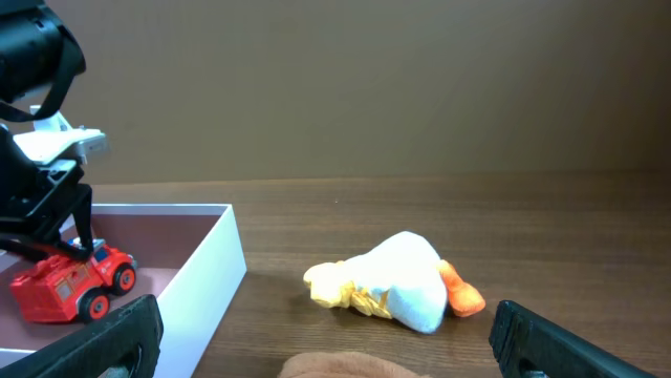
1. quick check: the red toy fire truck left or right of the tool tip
Left.
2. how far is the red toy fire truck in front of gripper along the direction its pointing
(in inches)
6.7 inches.
